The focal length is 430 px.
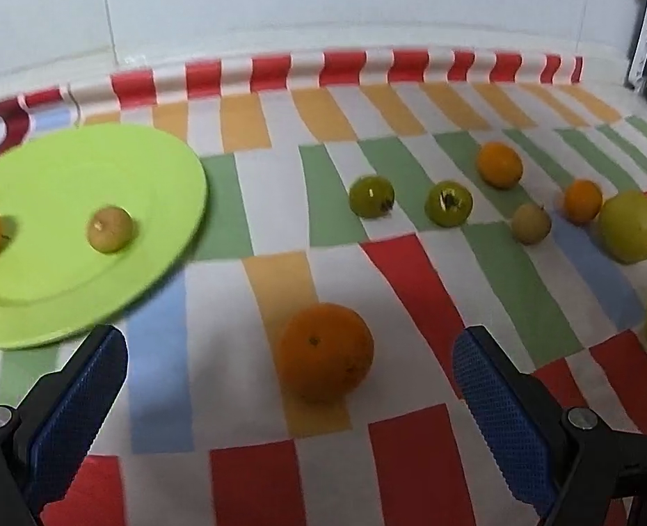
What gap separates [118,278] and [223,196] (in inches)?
3.93

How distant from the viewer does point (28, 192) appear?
0.877ft

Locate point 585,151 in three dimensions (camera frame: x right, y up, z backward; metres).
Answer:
(0.261, 0.101, -0.355)

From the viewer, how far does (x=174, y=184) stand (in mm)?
264

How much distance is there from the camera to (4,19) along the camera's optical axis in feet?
0.92

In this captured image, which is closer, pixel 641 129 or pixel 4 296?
pixel 4 296

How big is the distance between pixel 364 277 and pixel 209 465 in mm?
128

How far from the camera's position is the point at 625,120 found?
1.303ft

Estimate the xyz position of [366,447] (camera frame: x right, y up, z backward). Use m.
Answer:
(0.019, -0.079, -0.170)

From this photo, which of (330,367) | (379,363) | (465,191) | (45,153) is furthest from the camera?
(45,153)

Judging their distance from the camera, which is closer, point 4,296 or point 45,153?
point 4,296

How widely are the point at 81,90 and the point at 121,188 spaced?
159 mm

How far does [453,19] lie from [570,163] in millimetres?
214

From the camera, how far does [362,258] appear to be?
0.814ft

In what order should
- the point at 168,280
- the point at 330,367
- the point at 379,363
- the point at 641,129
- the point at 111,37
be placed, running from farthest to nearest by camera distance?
the point at 641,129 > the point at 111,37 > the point at 168,280 > the point at 379,363 > the point at 330,367

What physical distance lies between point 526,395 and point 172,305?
182mm

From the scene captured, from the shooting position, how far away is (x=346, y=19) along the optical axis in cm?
38.7

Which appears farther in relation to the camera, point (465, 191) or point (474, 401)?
point (465, 191)

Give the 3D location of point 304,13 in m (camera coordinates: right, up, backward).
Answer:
(-0.016, 0.246, -0.372)

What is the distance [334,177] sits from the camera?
0.994 feet

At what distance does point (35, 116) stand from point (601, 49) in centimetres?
74.6

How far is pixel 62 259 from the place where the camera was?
227 mm

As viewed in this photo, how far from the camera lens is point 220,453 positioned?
6.45 inches
